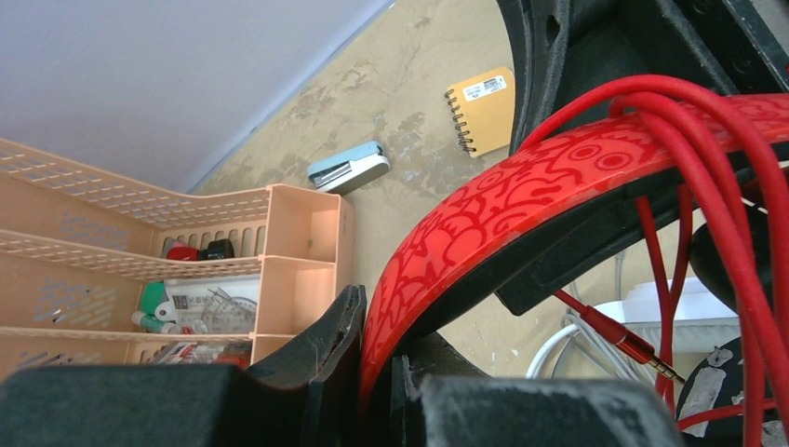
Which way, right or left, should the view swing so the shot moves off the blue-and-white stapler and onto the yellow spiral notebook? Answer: right
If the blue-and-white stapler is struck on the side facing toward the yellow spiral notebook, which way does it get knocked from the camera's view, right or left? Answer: left
